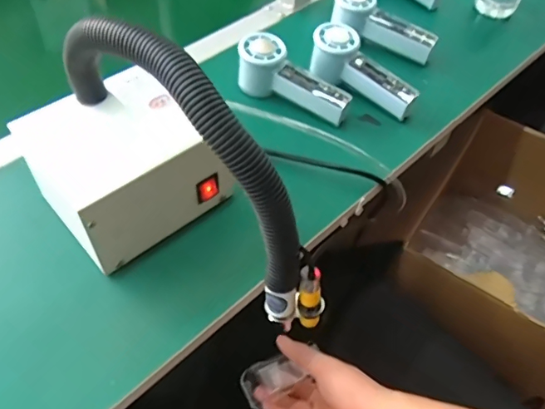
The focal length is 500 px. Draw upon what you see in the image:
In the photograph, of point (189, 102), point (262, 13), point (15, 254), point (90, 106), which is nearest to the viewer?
point (189, 102)

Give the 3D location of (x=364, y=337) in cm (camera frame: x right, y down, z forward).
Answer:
(14.4, 20.9, 78.0)

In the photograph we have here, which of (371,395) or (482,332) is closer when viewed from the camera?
(371,395)

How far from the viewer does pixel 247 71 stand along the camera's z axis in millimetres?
616

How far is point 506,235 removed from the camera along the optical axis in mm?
993

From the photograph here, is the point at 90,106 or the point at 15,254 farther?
the point at 15,254

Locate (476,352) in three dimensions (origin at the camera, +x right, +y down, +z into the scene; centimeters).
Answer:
(28.8, 20.8, 70.5)

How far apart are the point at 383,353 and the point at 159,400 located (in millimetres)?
765

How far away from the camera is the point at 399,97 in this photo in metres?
0.608

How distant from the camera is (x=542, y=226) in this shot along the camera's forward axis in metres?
0.978

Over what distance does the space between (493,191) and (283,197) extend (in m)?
0.782

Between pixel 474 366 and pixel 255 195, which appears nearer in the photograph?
pixel 255 195

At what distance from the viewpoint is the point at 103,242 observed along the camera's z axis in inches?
18.24

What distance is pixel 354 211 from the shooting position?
0.555 m

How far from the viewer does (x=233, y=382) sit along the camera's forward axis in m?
1.326

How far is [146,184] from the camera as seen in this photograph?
0.470 metres

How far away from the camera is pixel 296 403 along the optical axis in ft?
1.769

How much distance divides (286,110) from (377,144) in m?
0.124

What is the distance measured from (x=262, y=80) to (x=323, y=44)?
8.8 centimetres

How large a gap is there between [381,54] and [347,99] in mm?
167

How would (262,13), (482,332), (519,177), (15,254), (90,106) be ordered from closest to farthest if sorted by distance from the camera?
(90,106) → (15,254) → (482,332) → (262,13) → (519,177)

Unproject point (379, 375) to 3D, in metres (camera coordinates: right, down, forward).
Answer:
(0.168, 0.269, 0.784)

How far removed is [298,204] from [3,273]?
12.97 inches
